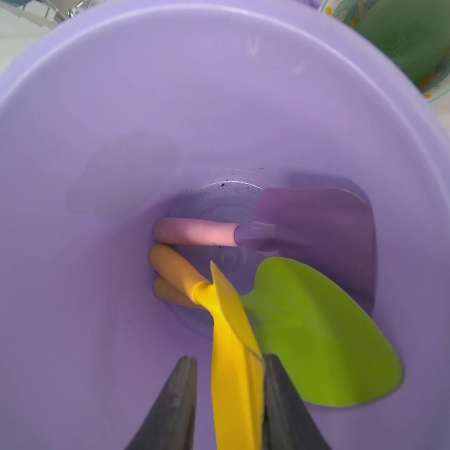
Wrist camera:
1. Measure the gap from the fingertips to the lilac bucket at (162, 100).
12.5 cm away.
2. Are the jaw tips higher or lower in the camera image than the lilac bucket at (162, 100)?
The jaw tips are lower in the camera image.
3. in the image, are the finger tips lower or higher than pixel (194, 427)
The finger tips are higher in the image.
